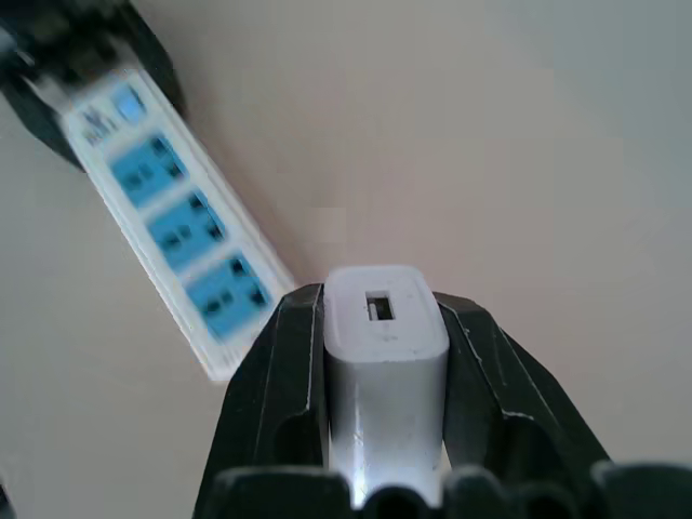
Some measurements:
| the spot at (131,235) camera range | 0.213 m |
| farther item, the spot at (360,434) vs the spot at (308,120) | the spot at (308,120) |
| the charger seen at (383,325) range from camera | 0.080 m |
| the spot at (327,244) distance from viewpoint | 0.252 m |
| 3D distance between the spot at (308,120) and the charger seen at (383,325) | 0.210 m |
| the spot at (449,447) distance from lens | 0.079 m |
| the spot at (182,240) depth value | 0.208 m |
